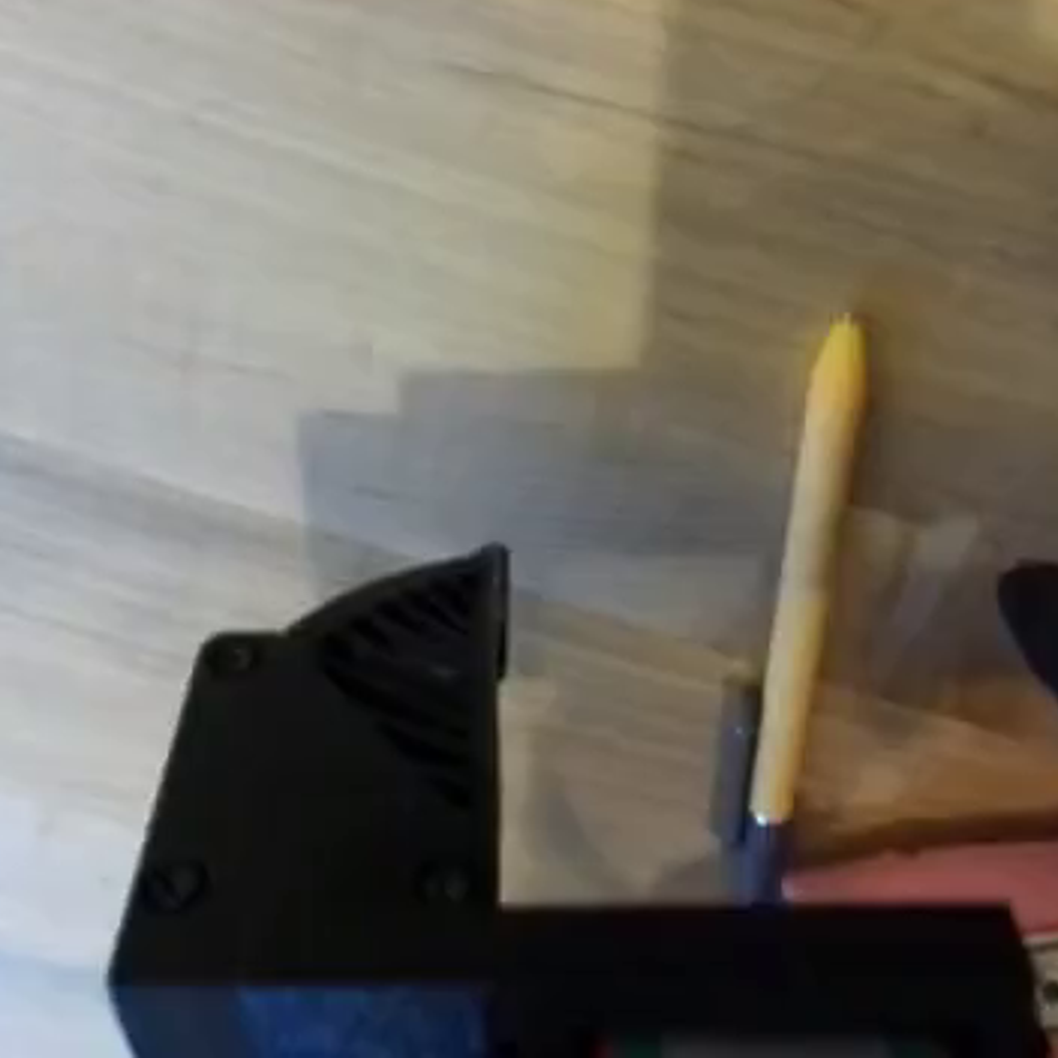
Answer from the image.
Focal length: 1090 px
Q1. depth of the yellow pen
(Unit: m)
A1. Somewhere near 0.215 metres.

